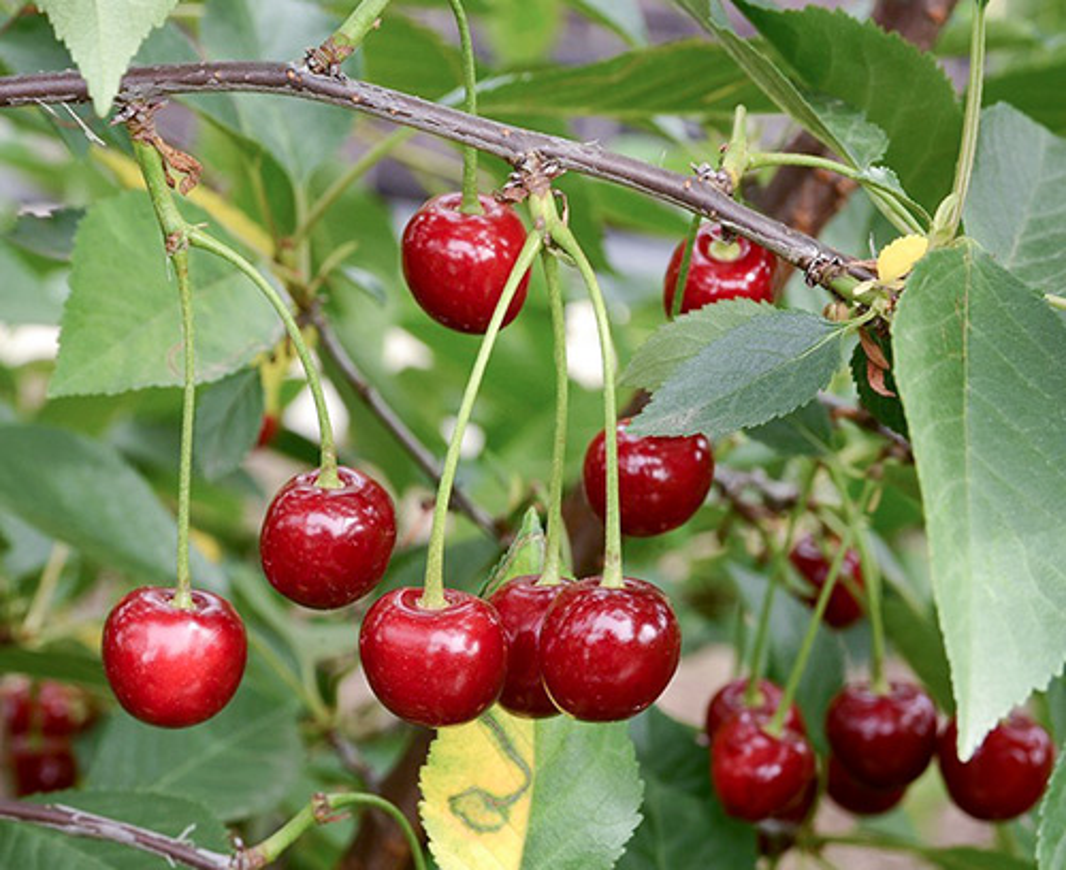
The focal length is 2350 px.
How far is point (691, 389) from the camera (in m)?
0.33
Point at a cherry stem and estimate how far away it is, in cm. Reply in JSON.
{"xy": [610, 404], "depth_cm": 32.7}
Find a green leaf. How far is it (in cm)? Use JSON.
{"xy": [150, 308], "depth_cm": 42.1}
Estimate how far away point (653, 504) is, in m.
0.36
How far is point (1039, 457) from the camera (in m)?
0.30
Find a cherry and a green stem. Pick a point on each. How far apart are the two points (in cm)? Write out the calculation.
Cherry: at (433, 655), depth ≈ 31.8 cm
Green stem: at (461, 425), depth ≈ 32.0 cm
Offset across the image ≈ 3.1 cm
Depth offset = 32.0 − 31.8 = 0.2 cm
Straight-line distance = √(offset across the image² + depth offset²) = √(3.1² + 0.2²) = 3.1 cm
